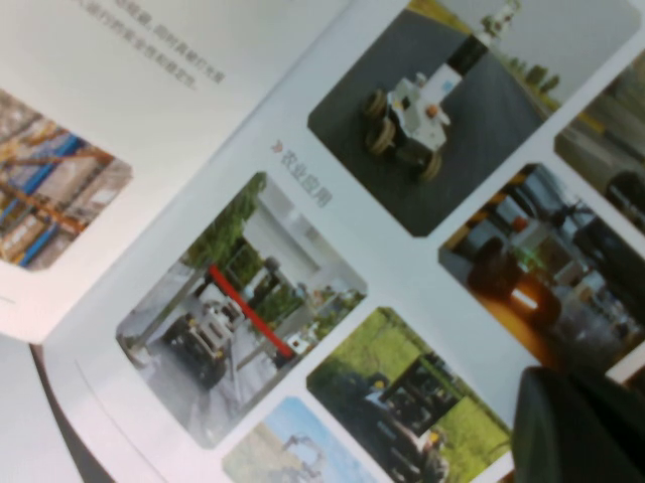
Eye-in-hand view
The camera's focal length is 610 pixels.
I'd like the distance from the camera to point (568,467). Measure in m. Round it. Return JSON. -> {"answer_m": 0.08}
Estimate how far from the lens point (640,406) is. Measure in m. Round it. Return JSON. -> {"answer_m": 0.10}
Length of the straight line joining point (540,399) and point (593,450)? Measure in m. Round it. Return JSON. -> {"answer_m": 0.02}
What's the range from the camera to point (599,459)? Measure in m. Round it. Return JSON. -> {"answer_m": 0.08}
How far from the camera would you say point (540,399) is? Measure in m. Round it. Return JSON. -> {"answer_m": 0.10}
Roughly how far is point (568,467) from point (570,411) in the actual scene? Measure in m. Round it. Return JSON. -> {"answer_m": 0.02}
